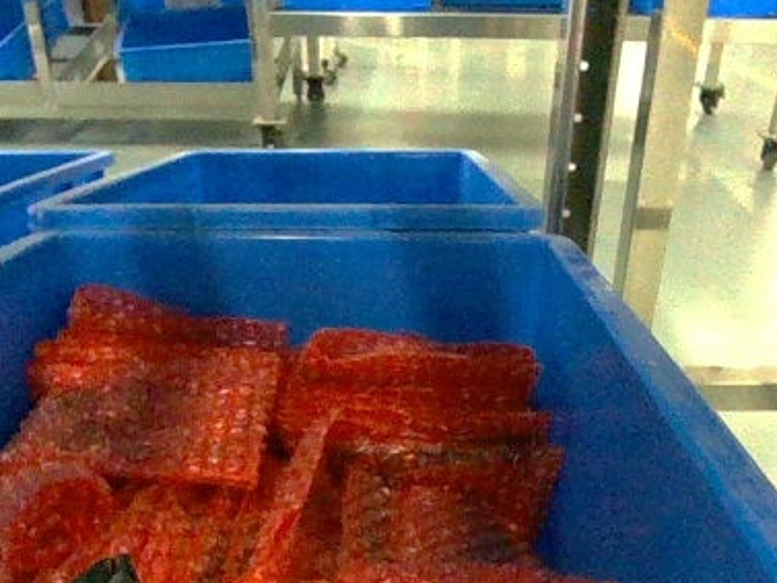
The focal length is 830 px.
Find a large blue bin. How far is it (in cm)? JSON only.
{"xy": [369, 182], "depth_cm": 98.0}
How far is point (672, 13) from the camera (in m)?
0.704
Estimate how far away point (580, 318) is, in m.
0.412
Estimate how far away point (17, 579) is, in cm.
32.5
